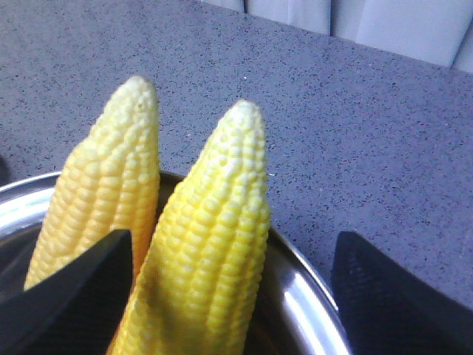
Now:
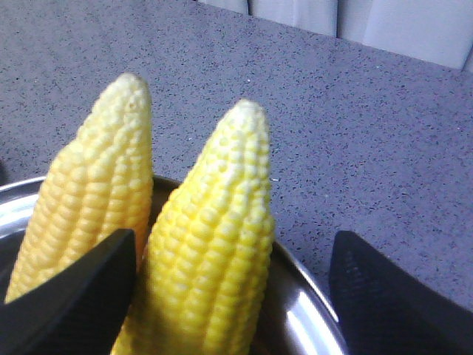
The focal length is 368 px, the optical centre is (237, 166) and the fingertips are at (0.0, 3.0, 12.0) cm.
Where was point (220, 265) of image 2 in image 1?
[222, 248]
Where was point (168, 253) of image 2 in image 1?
[174, 239]
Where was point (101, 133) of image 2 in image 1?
[113, 131]
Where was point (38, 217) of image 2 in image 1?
[54, 209]
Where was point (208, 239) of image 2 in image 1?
[210, 225]
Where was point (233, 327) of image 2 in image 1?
[233, 304]
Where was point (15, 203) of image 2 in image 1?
[31, 197]
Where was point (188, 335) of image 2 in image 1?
[193, 311]
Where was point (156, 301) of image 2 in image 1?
[164, 282]
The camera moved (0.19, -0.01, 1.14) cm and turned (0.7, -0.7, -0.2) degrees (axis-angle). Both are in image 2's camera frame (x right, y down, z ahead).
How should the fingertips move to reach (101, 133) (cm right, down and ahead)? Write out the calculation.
In image 1: (113, 131)
Lens distortion: small
Without the rotation = (113, 131) rotated by (-0.7, 0.7, 0.2) degrees = (118, 135)
Disparity in x = 118 − 101 = 17 px
Pixels from centre = 118 − 237 = -119 px
Depth = (focal length × move right − pixels from centre × move ahead) / disparity = (368 × 0.19 − (-119) × 1.14) / 17 = (69.92 − (-135.66)) / 17 = 205.58 / 17 = 12.1 cm
Right of the camera = (x − centre x) × depth / focal length = (101 − 237) × 12.1 / 368 = -4.5 cm
Down from the camera = (y − centre y) × depth / focal length = (133 − 166) × 12.1 / 368 = -1.1 cm
Offset = (right, down, depth) − fingertips = (-4.5, -1.1, 12.1) − (0.0, 3.0, 12.0) = (-4.5, -4.1, 0.1) cm
Is that point where the fingertips would close? no
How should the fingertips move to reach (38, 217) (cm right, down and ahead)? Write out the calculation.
In image 1: (54, 209)
Lens distortion: small
Without the rotation = (54, 209) rotated by (-0.7, 0.7, 0.2) degrees = (59, 213)
Disparity in x = 59 − 38 = 21 px
Pixels from centre = 59 − 237 = -178 px
Depth = (focal length × move right − pixels from centre × move ahead) / disparity = (368 × 0.19 − (-178) × 1.14) / 21 = (69.92 − (-202.92)) / 21 = 272.84 / 21 = 13.0 cm
Right of the camera = (x − centre x) × depth / focal length = (38 − 237) × 13.0 / 368 = -7.0 cm
Down from the camera = (y − centre y) × depth / focal length = (217 − 166) × 13.0 / 368 = 1.8 cm
Offset = (right, down, depth) − fingertips = (-7.0, 1.8, 13.0) − (0.0, 3.0, 12.0) = (-7.0, -1.2, 1.0) cm
Is that point where the fingertips would close? no
